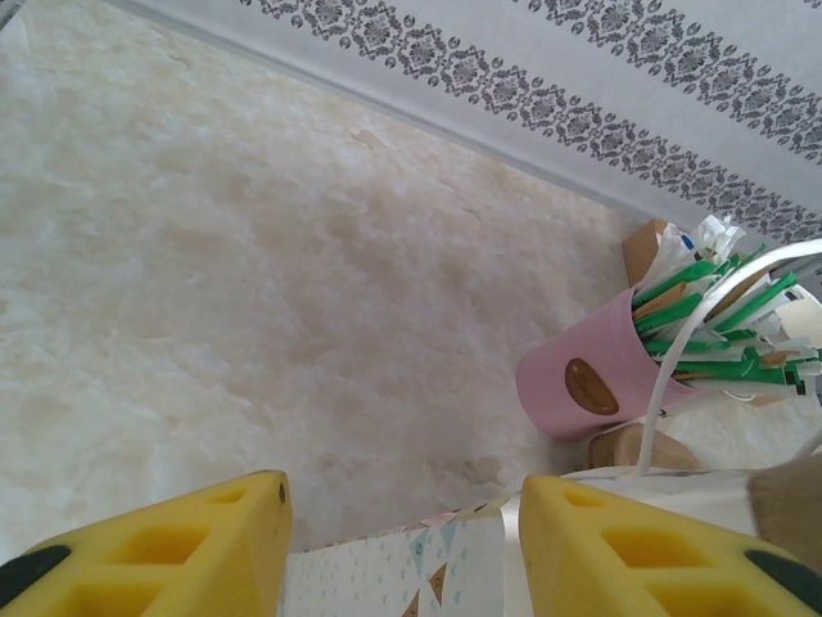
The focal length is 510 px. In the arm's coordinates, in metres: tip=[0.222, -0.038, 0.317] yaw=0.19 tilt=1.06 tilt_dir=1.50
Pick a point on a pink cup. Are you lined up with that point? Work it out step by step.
Pink cup: pixel (600, 352)
Spot straight below the gripper: (208, 584)
Offset right in the picture ≈ 0.268 m
Offset up in the picture ≈ 0.174 m
Picture right, in the arm's axes = (cos(yaw), sin(yaw)) = (cos(0.19), sin(0.19)) = (0.982, 0.189)
Picture up, in the arm's axes = (-sin(yaw), cos(yaw)) = (-0.189, 0.982)
Move = offset right × picture right + offset up × picture up = 0.268 × (0.982, 0.189) + 0.174 × (-0.189, 0.982) = (0.230, 0.222) m
Target = tip + move = (0.222, -0.038) + (0.230, 0.222) = (0.452, 0.184) m
Length of the move = √(0.230² + 0.222²) = 0.320 m
Lined up (within 0.02 m)? 0.320 ≥ 0.02, so no
